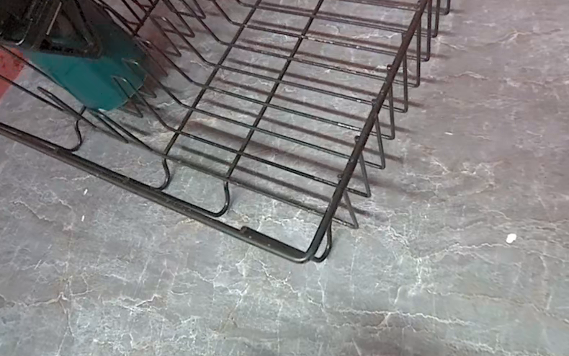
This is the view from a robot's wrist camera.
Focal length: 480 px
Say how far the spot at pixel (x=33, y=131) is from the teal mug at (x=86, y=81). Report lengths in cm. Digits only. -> 16.3
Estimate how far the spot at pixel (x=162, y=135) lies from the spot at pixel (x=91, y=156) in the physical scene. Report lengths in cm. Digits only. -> 9.0
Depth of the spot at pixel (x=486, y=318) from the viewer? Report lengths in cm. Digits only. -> 32.4
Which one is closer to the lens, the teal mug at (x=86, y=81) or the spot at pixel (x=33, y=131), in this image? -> teal mug at (x=86, y=81)
